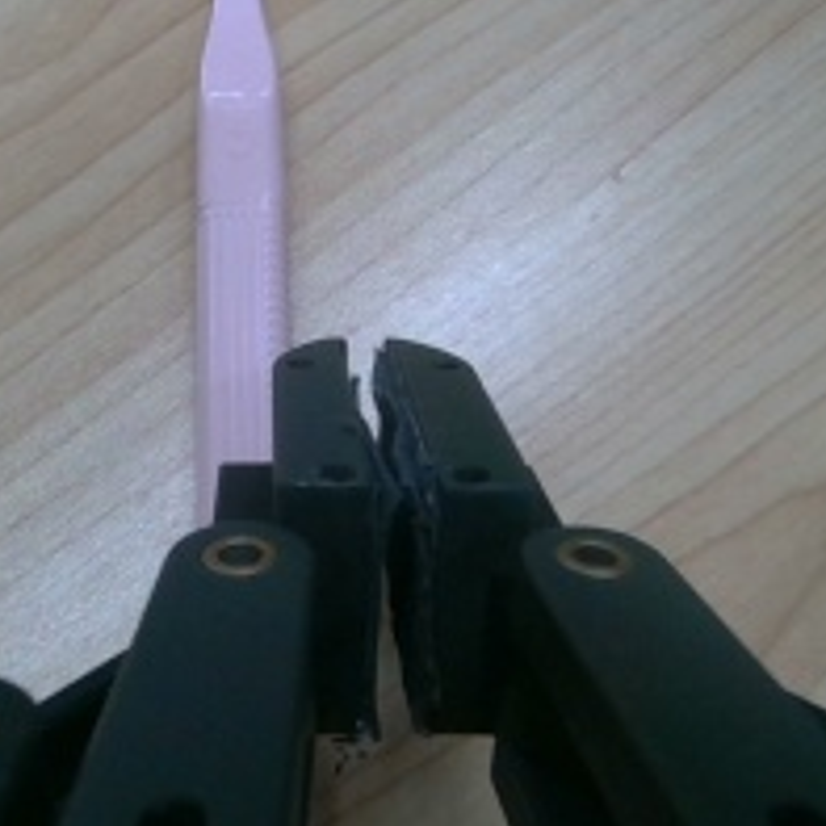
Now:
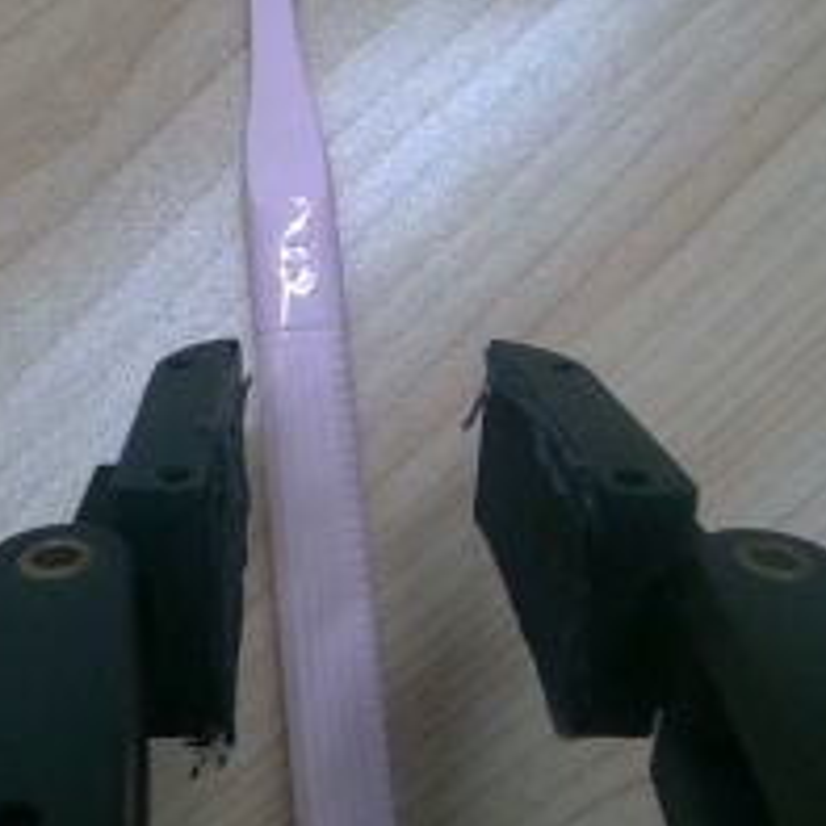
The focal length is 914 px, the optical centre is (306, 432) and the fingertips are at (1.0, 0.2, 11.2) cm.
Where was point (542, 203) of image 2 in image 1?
[482, 133]
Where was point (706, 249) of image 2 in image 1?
[639, 178]
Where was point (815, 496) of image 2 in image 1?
[761, 399]
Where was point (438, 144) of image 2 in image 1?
[385, 81]
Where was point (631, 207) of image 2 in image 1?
[567, 140]
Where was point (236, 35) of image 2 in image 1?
out of view
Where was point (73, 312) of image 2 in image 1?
[30, 198]
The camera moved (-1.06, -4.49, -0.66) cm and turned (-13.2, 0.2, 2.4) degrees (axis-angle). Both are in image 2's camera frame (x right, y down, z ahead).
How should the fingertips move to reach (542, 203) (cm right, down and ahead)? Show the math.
Match in image 1: (482, 133)
Lens distortion: small
Corrected for the turn = (482, 133) rotated by (13.2, -0.2, -2.4) degrees = (480, -132)
Parallax in y = -132 − 203 = -335 px
Pixels from centre = -132 − 432 = -564 px
Depth = (focal length × move down − pixels from centre × move ahead) ÷ parallax = (914 × (-4.49) − (-564) × (-0.66)) ÷ (-335) = (-4103.86 − 372.24) ÷ (-335) = -4476.1 ÷ (-335) = 13.4 cm
Right of the camera = (x − centre x) × depth ÷ focal length = (542 − 306) × 13.4 ÷ 914 = 3.5 cm
Down from the camera = (y − centre y) × depth ÷ focal length = (203 − 432) × 13.4 ÷ 914 = -3.4 cm
Offset = (right, down, depth) − fingertips = (3.5, -3.4, 13.4) − (1.0, 0.2, 11.2) = (2.5, -3.6, 2.2) cm
Would the fingertips close on that exact spot? no
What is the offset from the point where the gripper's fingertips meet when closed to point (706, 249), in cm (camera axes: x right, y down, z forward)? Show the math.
Match in image 1: (639, 178)
Lens distortion: small
Corrected for the turn = (639, 178) rotated by (13.2, -0.2, -2.4) degrees = (652, -84)
Parallax in y = -84 − 249 = -333 px
Pixels from centre = -84 − 432 = -516 px
Depth = (focal length × move down − pixels from centre × move ahead) ÷ parallax = (914 × (-4.49) − (-516) × (-0.66)) ÷ (-333) = (-4103.86 − 340.56) ÷ (-333) = -4444.42 ÷ (-333) = 13.3 cm
Right of the camera = (x − centre x) × depth ÷ focal length = (706 − 306) × 13.3 ÷ 914 = 5.8 cm
Down from the camera = (y − centre y) × depth ÷ focal length = (249 − 432) × 13.3 ÷ 914 = -2.7 cm
Offset = (right, down, depth) − fingertips = (5.8, -2.7, 13.3) − (1.0, 0.2, 11.2) = (4.8, -2.9, 2.1) cm
Would the fingertips close on that exact spot? no
